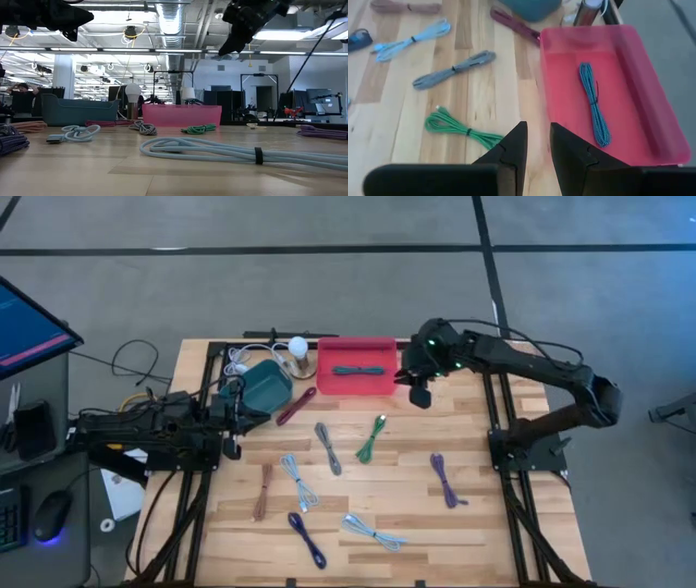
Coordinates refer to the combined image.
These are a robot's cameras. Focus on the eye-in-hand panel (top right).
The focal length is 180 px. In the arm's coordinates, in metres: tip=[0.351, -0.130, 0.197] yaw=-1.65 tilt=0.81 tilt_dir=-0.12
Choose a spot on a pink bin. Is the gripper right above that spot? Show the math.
Pink bin: at (652, 92)
Going straight down, the gripper lands at: (523, 164)
Offset right in the picture ≈ 0.217 m
Offset up in the picture ≈ 0.109 m
Picture right, in the arm's axes = (cos(yaw), sin(yaw)) = (cos(-1.65), sin(-1.65)) = (-0.079, -0.997)
Picture up, in the arm's axes = (-sin(yaw), cos(yaw)) = (0.997, -0.079)
Move = offset right * picture right + offset up * picture up = 0.217 * (-0.079, -0.997) + 0.109 * (0.997, -0.079) = (0.092, -0.225) m
New position = tip + move = (0.351, -0.130) + (0.092, -0.225) = (0.443, -0.355) m
Length of the move = sqrt(0.092^2 + (-0.225)^2) = 0.243 m
Lined up (within 0.02 m)? 0.243 >= 0.02, so no
